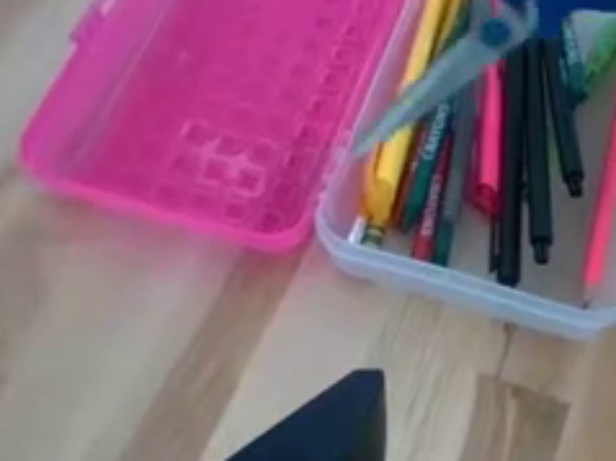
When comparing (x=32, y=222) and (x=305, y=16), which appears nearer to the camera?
(x=32, y=222)

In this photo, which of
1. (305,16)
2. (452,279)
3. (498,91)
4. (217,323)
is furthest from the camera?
(305,16)

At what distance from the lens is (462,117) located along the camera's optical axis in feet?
1.28

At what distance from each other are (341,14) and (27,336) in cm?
21.9

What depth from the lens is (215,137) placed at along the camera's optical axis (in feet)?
1.34

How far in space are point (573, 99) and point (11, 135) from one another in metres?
0.27

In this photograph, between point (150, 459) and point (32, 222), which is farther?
point (32, 222)

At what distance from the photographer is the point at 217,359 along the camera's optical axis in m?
0.36

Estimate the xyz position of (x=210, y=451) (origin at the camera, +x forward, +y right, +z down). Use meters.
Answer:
(0.338, -0.037, 0.088)

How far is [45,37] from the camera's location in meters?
0.46

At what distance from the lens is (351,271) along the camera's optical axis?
359 mm

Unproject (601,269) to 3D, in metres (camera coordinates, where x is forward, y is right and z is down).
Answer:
(0.354, 0.130, 0.017)

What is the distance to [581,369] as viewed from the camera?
1.109 ft

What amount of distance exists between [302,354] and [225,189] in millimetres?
88

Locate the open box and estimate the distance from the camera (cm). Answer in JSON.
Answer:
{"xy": [501, 269], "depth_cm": 35.2}

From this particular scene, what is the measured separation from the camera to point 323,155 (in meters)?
0.40

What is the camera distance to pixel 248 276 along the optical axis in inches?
14.76

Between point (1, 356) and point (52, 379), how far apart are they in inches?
0.98
